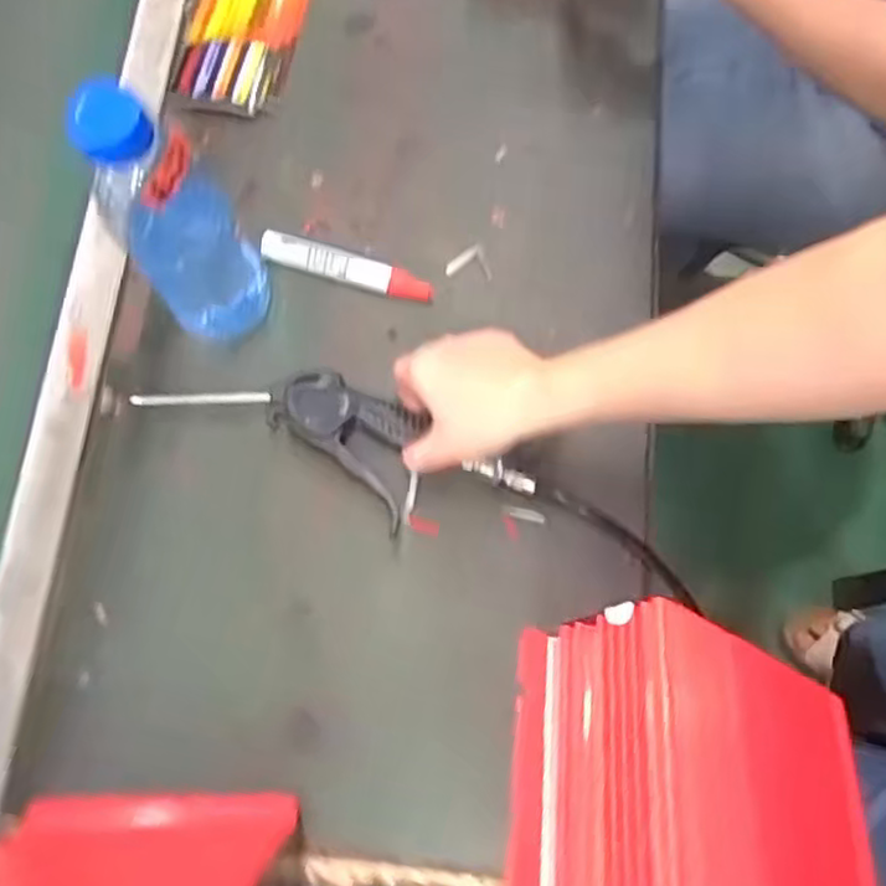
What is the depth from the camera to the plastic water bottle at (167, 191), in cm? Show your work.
Edges: (78, 86), (255, 330)
True size parallel to the image plane ≈ 18.6 cm
Apparent size = √((255 − 78)² + (330 − 86)²) = 301 px
Focal length ≈ 850 px
Depth = focal length × true size / apparent size = 850 × 18.6 / 301 = 52.5 cm
